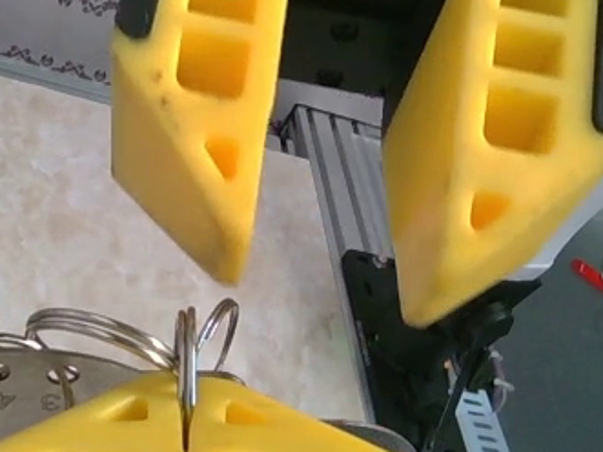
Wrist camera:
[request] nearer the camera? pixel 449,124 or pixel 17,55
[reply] Pixel 449,124
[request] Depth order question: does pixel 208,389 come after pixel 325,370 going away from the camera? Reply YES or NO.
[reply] NO
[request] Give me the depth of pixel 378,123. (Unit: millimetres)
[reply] Roughly 863 millimeters
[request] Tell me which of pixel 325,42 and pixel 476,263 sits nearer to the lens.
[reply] Pixel 476,263
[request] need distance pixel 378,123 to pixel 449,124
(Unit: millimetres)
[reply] Roughly 759 millimeters
